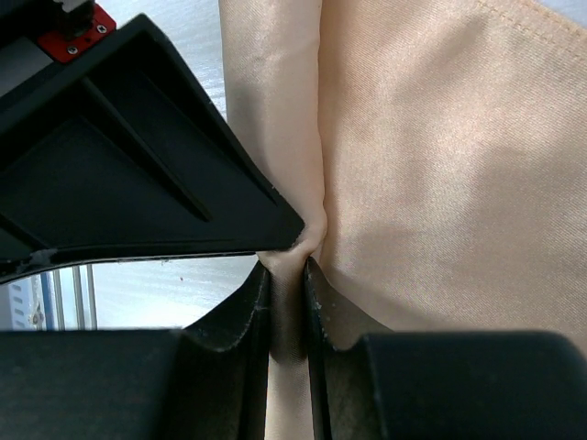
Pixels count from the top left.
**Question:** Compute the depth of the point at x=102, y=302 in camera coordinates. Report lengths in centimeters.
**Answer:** 24.6 cm

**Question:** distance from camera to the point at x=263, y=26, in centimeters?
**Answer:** 11.9 cm

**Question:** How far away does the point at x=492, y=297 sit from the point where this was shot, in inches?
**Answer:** 4.6 in

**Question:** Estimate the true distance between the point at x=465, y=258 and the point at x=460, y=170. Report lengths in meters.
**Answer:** 0.030 m

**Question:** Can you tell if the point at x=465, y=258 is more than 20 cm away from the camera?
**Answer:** nope

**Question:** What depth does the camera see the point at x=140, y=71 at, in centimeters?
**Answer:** 10.1 cm

